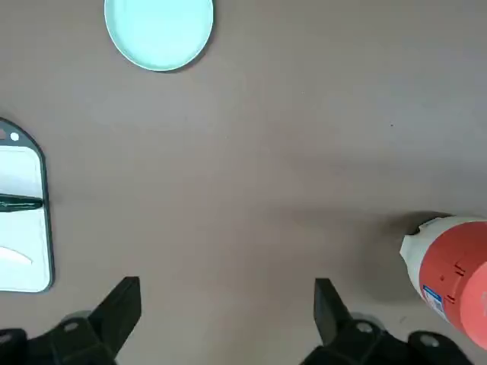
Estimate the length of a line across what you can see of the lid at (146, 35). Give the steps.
Actual size ≈ 17.3 cm
Edges: (109, 35), (209, 35)
Apparent size = 209 - 109 = 100 px
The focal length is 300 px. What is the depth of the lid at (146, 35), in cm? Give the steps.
Depth = focal length * actual size / apparent size = 300 * 17.3 / 100 = 51.9 cm
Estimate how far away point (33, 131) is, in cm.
55.3
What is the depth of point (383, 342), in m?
0.09
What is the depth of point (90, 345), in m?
0.08
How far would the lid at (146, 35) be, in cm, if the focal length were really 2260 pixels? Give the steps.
Depth = focal length * actual size / apparent size = 2260 * 17.3 / 100 = 391.0 cm
